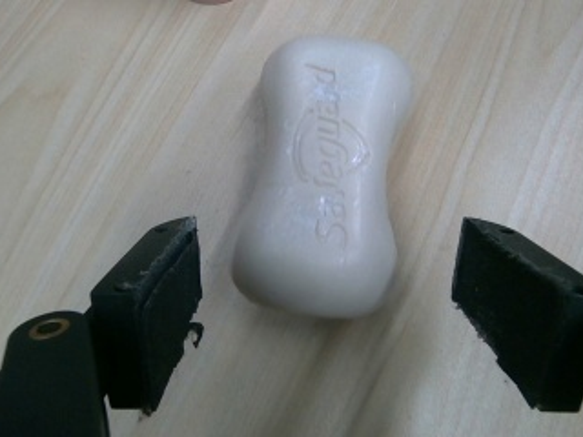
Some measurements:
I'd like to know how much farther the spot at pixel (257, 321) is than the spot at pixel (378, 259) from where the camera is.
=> Something like 0.026 m.
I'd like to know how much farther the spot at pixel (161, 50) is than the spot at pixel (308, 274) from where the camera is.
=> Something like 0.056 m.
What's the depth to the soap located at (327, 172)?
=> Roughly 0.113 m.
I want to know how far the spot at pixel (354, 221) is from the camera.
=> Approximately 0.110 m.
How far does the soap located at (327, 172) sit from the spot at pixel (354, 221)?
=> Straight line: 0.016 m.
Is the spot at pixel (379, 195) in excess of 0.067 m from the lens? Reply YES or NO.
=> YES
